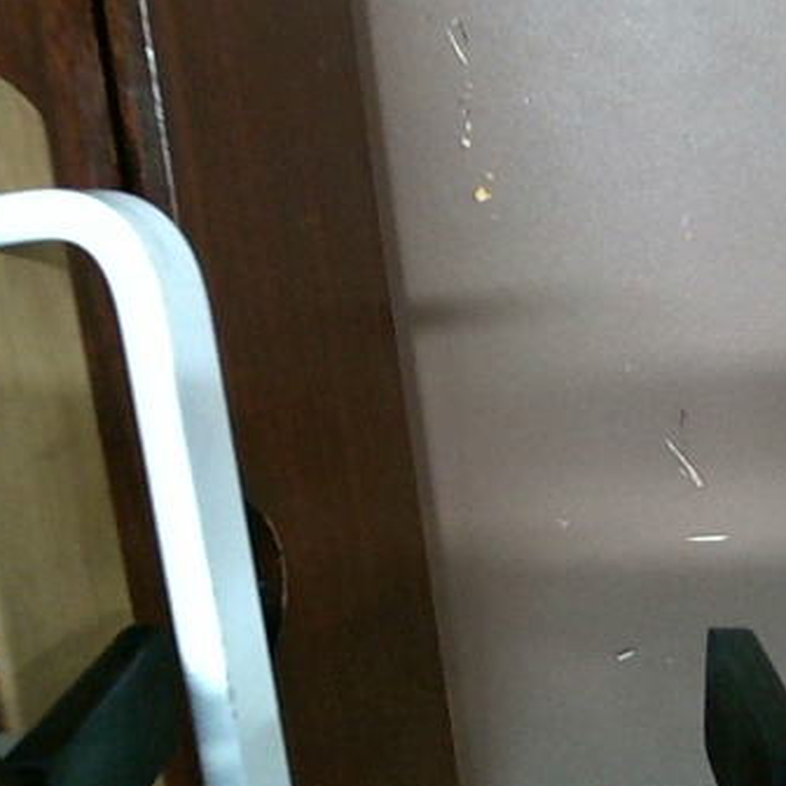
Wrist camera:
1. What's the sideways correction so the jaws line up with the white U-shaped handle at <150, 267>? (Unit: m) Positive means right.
-0.039
